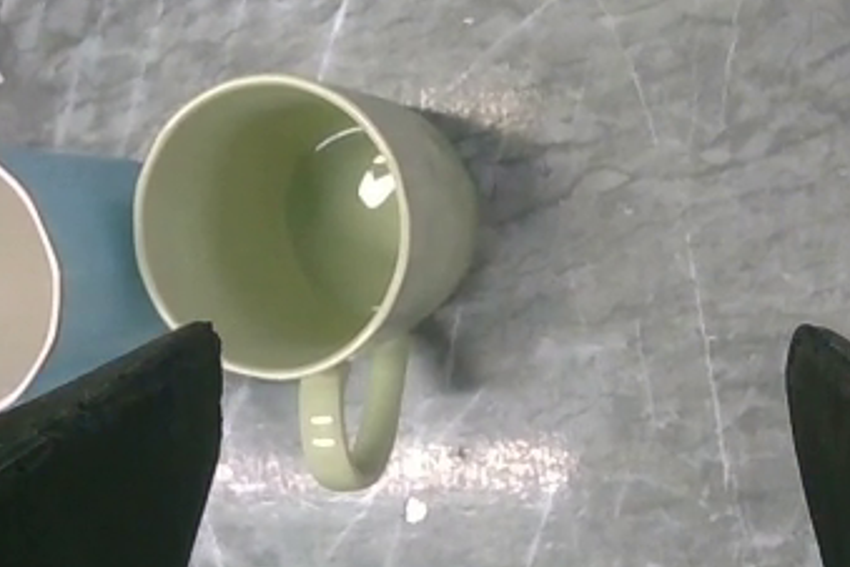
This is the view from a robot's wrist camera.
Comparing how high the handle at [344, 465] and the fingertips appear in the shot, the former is lower.
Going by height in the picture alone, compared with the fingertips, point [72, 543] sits lower.
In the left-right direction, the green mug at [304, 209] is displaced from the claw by 84 mm left.
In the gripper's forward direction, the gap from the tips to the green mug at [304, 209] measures 160 mm.
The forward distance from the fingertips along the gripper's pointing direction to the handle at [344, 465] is 51 mm.
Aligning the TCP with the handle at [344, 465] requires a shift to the left.
